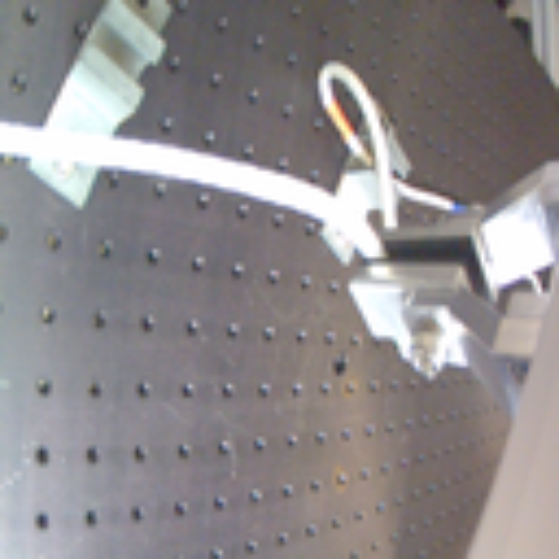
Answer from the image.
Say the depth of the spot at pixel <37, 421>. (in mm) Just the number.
183

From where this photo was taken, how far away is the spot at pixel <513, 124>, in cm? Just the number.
46.0

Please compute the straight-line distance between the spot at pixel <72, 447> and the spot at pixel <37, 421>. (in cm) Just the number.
1.9

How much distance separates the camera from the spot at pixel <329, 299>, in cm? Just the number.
29.0

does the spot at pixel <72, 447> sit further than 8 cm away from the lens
Yep.

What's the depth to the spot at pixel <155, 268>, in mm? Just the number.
217

